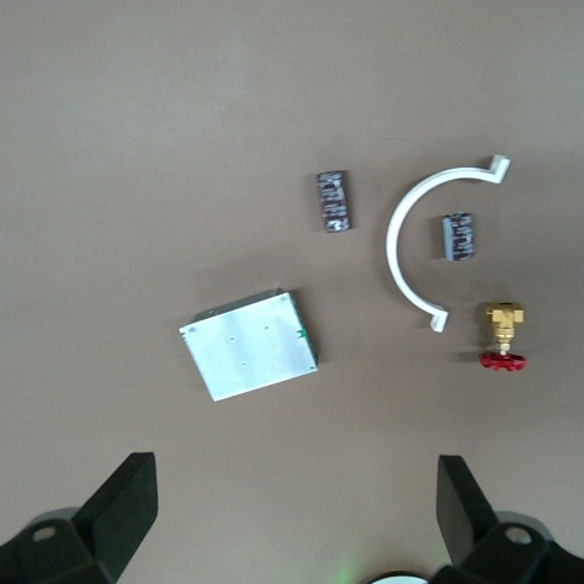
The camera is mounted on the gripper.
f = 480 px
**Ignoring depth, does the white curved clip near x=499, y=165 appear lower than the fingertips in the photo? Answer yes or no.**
No

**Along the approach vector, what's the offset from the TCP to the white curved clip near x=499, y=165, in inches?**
13.3 inches

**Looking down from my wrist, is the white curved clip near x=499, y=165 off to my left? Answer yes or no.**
No

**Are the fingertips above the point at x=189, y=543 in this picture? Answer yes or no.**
Yes

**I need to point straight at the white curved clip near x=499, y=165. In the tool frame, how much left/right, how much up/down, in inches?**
7.3 inches to the right, 6.8 inches up

